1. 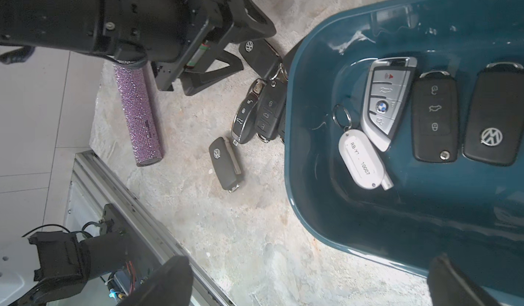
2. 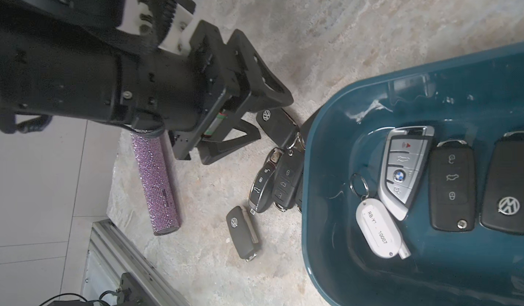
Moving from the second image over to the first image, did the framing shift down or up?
down
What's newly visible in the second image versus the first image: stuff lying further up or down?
up
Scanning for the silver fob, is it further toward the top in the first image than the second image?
yes
